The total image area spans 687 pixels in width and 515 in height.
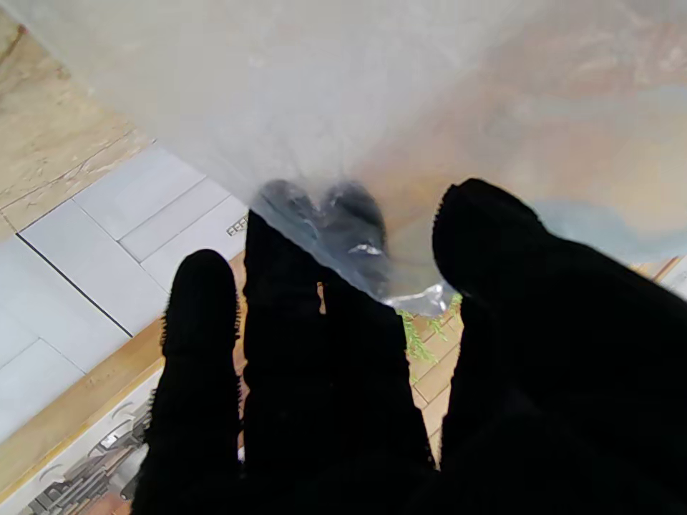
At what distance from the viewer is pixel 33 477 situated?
36.1 centimetres

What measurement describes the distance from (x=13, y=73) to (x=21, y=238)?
22.9 centimetres

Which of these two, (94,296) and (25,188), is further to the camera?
(94,296)

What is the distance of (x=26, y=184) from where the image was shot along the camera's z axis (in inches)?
10.34

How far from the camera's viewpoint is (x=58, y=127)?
22.4 centimetres

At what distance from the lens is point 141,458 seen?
0.390m

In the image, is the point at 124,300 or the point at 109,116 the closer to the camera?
the point at 109,116

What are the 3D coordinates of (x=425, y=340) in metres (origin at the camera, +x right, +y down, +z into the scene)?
(0.090, 0.091, 0.422)

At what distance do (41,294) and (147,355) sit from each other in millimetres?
102

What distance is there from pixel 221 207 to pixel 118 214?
0.088m

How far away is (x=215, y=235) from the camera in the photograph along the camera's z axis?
1.284 ft

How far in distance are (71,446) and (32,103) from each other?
1.061 ft

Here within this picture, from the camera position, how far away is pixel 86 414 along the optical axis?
14.71 inches

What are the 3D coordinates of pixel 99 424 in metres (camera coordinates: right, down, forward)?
(-0.229, 0.157, 0.377)

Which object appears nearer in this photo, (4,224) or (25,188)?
(25,188)

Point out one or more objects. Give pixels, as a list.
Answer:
- film (406,93)

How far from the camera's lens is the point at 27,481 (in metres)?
0.359

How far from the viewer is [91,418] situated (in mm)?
375
